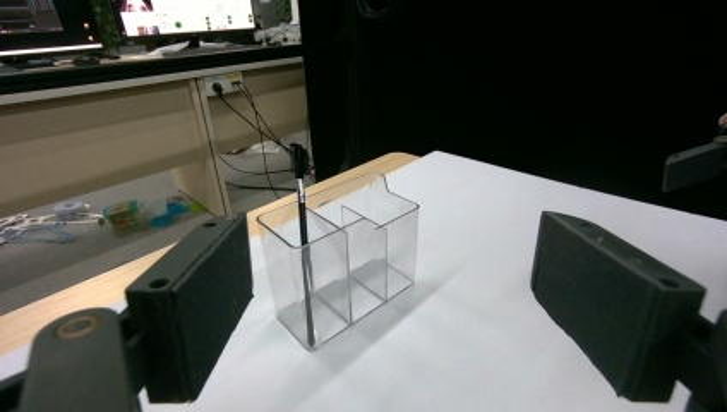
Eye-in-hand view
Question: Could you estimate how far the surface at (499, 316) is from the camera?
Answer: About 32.4 centimetres

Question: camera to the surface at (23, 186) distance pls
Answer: About 121.8 centimetres

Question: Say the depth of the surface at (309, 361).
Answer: About 28.8 centimetres

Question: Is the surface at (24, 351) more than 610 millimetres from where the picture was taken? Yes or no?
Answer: No

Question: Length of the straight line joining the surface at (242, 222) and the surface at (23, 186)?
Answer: About 157.1 centimetres

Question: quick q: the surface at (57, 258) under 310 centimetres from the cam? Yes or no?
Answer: Yes

